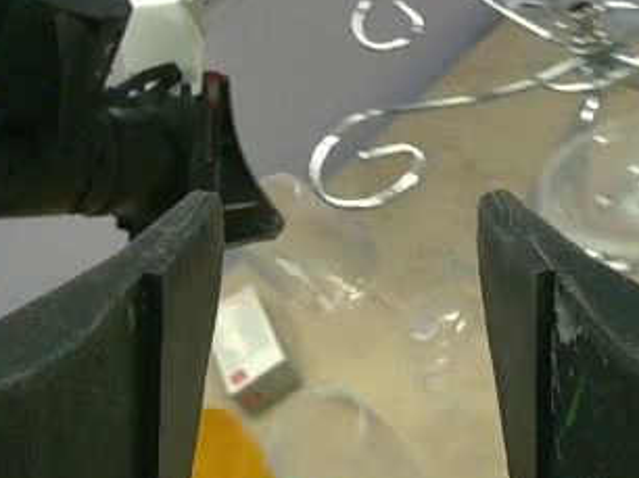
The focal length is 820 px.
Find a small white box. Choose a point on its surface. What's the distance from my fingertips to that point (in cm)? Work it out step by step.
Where the fingertips would meet: at (350, 206), depth ≈ 15.0 cm
Small white box: at (255, 370), depth ≈ 69.2 cm
Forward = object depth - fingertip depth = 69.2 - 15.0 = 54.2 cm
Right of the fingertips ≈ -8.4 cm
Down from the fingertips ≈ 19.6 cm
Distance = √(forward² + right² + down²) = √(54.2² + (-8.4)² + 19.6²) = 58.2 cm
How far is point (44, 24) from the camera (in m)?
0.336
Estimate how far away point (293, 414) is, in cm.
44.8
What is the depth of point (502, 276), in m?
0.126
